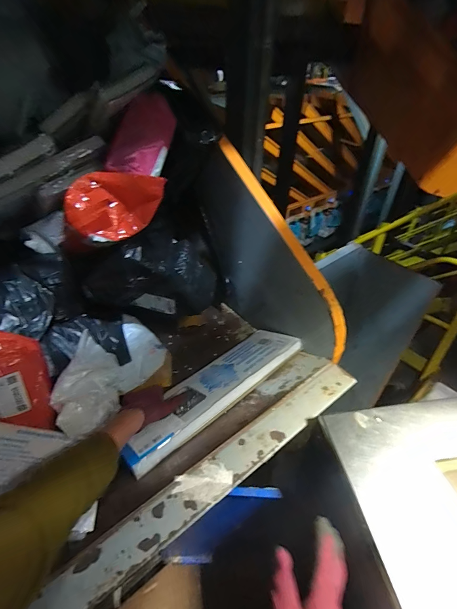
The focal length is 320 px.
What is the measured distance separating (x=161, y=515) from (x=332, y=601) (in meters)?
0.26

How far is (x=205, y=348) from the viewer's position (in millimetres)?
897

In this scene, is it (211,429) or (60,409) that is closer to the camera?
(60,409)

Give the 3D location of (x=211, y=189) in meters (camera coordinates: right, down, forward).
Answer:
(-0.046, -0.304, 0.834)

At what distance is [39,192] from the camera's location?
58.5cm

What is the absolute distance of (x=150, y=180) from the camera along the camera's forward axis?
0.58m

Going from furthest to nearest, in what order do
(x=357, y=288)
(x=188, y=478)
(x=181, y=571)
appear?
(x=357, y=288), (x=181, y=571), (x=188, y=478)

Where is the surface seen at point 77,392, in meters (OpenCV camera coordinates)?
(-0.287, 0.168, 0.598)

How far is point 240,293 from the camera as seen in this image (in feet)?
3.05

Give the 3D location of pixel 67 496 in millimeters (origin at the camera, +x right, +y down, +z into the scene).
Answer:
(-190, 226, 372)

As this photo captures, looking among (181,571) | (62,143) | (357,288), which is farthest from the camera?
(357,288)

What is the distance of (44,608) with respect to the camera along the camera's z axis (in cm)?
40.2

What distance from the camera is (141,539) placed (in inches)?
18.39

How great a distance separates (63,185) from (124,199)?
0.12 meters

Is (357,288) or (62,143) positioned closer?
(62,143)

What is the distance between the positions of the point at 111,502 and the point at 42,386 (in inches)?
8.76

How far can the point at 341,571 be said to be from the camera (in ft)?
1.24

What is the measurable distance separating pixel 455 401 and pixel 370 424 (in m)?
0.19

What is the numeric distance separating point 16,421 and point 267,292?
0.63 meters

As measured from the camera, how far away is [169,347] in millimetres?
883

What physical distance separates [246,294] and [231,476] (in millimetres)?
502

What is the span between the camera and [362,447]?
543 mm

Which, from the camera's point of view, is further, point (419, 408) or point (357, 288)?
point (357, 288)
